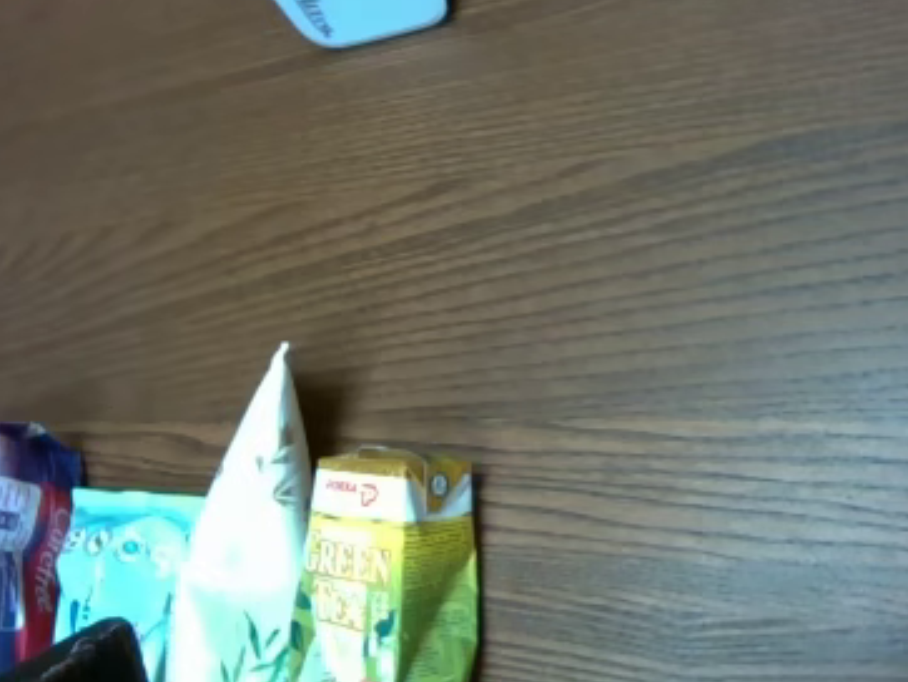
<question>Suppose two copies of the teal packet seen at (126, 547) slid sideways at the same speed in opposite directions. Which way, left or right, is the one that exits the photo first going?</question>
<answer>left</answer>
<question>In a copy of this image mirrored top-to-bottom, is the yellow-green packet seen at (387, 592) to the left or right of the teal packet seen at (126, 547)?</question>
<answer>right</answer>
